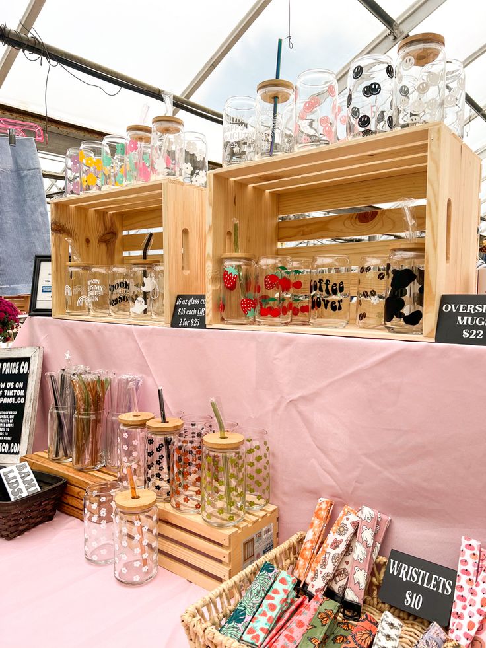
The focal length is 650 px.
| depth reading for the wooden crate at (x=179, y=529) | 40.0 inches |
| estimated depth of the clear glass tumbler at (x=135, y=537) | 39.0 inches |
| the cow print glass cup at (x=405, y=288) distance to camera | 37.2 inches |
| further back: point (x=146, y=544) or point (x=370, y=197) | point (x=370, y=197) |
